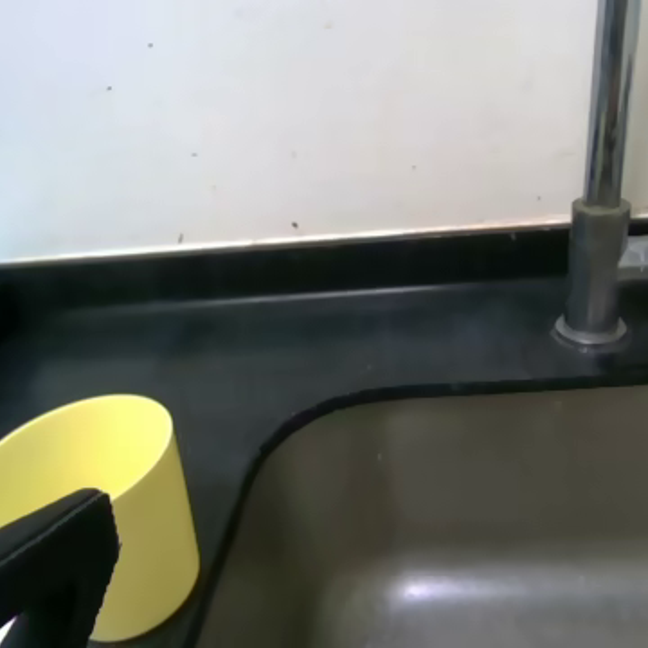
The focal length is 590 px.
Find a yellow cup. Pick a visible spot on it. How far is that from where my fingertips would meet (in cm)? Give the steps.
Where the fingertips would meet: pixel (402, 538), depth ≈ 9.7 cm
Yellow cup: pixel (98, 443), depth ≈ 26.2 cm
Ahead = object depth - fingertip depth = 26.2 - 9.7 = 16.5 cm
Right of the fingertips ≈ -13.5 cm
Down from the fingertips ≈ 1.6 cm
Straight-line distance = √(ahead² + right² + down²) = √(16.5² + (-13.5)² + 1.6²) = 21.4 cm
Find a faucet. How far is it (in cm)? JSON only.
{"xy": [612, 258], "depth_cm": 38.5}
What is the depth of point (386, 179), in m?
0.470
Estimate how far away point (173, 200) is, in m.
0.479
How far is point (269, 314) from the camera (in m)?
0.486
